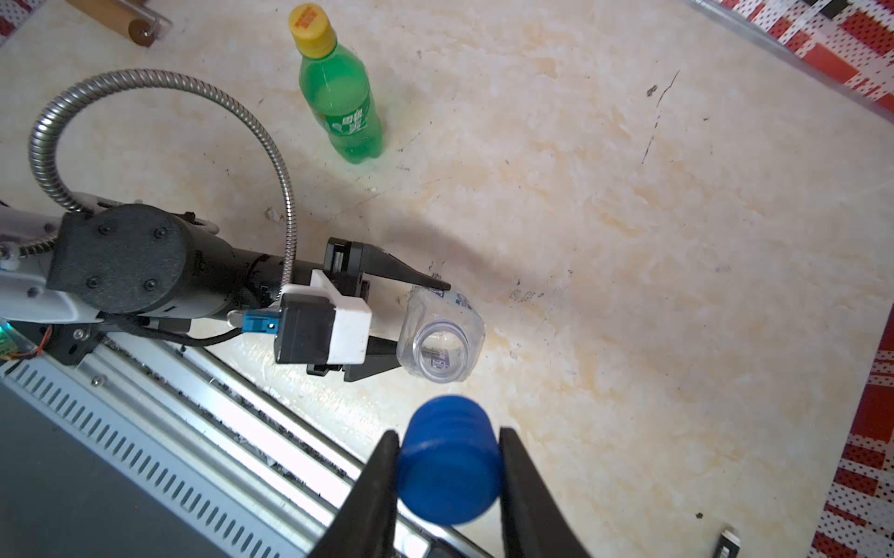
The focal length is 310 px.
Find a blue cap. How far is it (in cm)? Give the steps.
Pixel: (448, 461)
Edge pixels: (398, 460), (501, 460)
Apparent span = 501 - 398 = 103 px
Real span ≈ 2.7 cm
Distance from the camera = focal length * real span / apparent span = 310 * 2.7 / 103 = 8.1 cm
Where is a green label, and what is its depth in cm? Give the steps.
Pixel: (346, 124)
Edge pixels: (323, 126), (368, 111)
Apparent span = sqrt((368 - 323)^2 + (126 - 111)^2) = 47 px
Real span ≈ 4.6 cm
Distance from the camera = focal length * real span / apparent span = 310 * 4.6 / 47 = 30.3 cm
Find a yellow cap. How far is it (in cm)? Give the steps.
Pixel: (308, 20)
Edge pixels: (294, 39), (329, 23)
Apparent span = sqrt((329 - 294)^2 + (39 - 23)^2) = 38 px
Real span ≈ 2.9 cm
Distance from the camera = focal length * real span / apparent span = 310 * 2.9 / 38 = 23.7 cm
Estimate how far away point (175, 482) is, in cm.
32.2
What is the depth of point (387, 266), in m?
0.247
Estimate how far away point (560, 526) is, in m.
0.061
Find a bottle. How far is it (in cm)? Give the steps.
Pixel: (333, 80)
Edge pixels: (302, 92), (365, 71)
Apparent span = sqrt((365 - 302)^2 + (92 - 71)^2) = 66 px
Real span ≈ 6.0 cm
Distance from the camera = focal length * real span / apparent span = 310 * 6.0 / 66 = 28.2 cm
